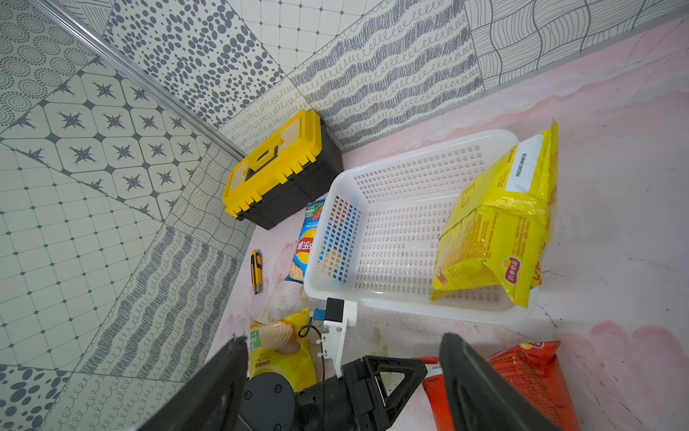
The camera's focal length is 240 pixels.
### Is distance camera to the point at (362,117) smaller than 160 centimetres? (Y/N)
Y

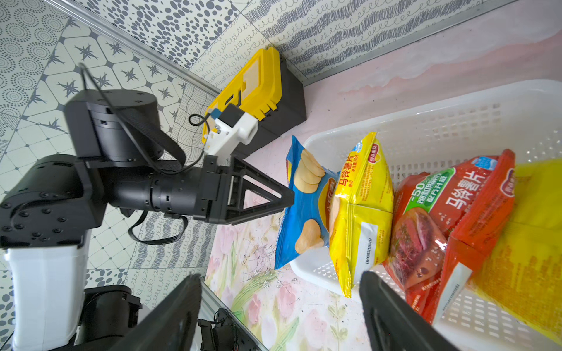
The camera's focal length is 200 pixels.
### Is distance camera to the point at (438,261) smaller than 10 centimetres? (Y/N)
N

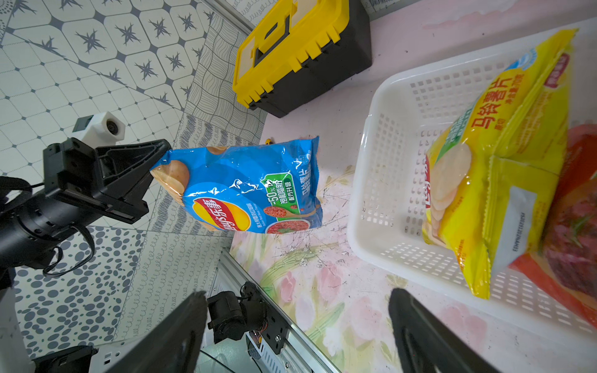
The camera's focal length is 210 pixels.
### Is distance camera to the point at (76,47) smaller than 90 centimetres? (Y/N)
Y

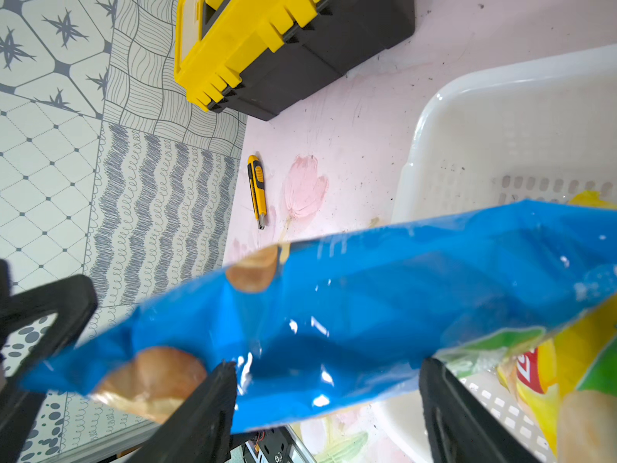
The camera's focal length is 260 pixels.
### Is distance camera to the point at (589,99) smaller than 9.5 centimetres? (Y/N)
N

